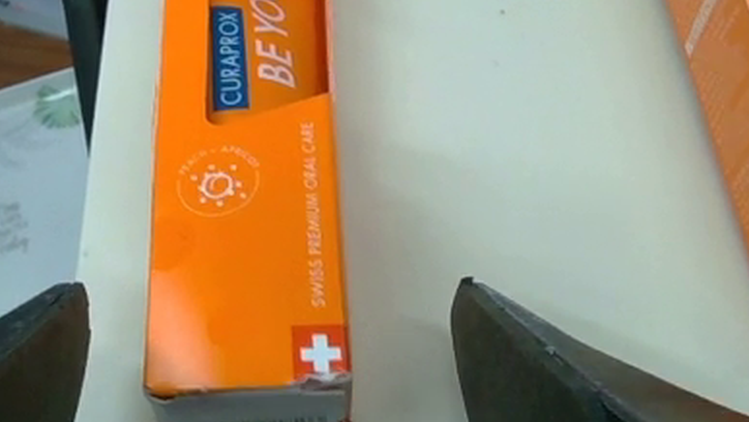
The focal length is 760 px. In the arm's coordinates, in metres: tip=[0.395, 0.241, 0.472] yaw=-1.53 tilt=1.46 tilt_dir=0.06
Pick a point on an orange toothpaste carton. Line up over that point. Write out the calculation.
Orange toothpaste carton: at (248, 330)
Where the gripper would land: (267, 299)
Offset right in the picture ~ -0.001 m
Offset up in the picture ~ -0.012 m
Picture right, in the arm's axes = (cos(yaw), sin(yaw)) = (cos(-1.53), sin(-1.53)) = (0.041, -0.999)
Picture up, in the arm's axes = (-sin(yaw), cos(yaw)) = (0.999, 0.041)
Move = offset right * picture right + offset up * picture up = -0.001 * (0.041, -0.999) + (-0.012) * (0.999, 0.041) = (-0.012, 0.001) m
Target = tip + move = (0.395, 0.241) + (-0.012, 0.001) = (0.383, 0.242) m
Length of the move = sqrt((-0.012)**2 + 0.001**2) = 0.012 m
Lined up already (within 0.02 m)? 0.012 < 0.02, so yes
